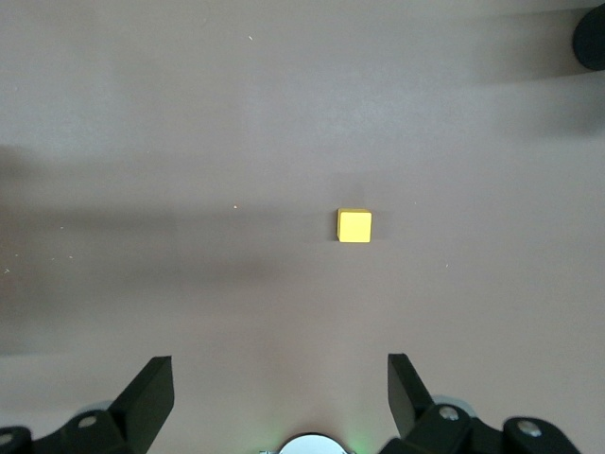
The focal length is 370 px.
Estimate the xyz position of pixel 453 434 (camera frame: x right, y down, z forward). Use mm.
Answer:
(39, 54, 96)

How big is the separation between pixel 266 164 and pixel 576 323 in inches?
25.29

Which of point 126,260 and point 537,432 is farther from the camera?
point 126,260

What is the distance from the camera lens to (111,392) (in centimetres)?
71.3

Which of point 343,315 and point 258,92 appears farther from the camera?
point 343,315

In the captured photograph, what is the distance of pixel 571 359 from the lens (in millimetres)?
692

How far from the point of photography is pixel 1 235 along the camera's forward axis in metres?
0.650

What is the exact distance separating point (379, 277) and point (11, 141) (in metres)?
0.677

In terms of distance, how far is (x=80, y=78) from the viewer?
0.595 meters

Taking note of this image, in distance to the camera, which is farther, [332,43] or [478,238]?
[478,238]

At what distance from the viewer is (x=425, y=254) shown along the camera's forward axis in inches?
25.69

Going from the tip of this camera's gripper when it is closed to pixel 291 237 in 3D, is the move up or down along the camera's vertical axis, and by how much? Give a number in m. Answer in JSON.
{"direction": "up", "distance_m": 0.043}

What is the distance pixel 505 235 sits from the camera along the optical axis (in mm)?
644

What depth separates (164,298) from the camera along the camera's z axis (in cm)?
67.2

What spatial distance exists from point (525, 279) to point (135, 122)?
73.7 cm

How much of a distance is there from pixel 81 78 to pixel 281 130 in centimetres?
33.8

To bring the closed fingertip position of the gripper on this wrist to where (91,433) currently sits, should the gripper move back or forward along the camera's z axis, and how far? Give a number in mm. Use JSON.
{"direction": "back", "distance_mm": 66}

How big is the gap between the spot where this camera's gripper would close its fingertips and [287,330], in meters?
0.536

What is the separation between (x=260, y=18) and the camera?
1.891ft

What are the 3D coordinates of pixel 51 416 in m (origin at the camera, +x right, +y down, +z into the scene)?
(-0.506, 0.376, 0.725)

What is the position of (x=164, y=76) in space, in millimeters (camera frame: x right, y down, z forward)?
(-229, -249, 595)

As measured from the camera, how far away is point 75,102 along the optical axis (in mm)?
603

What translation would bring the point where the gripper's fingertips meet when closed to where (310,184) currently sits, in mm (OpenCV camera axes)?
(21, -135, 466)

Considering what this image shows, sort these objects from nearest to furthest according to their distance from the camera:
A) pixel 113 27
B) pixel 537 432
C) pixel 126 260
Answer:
1. pixel 537 432
2. pixel 113 27
3. pixel 126 260

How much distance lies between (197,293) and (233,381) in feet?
0.624

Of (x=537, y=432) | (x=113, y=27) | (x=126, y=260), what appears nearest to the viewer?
(x=537, y=432)

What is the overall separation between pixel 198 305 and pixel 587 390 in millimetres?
767
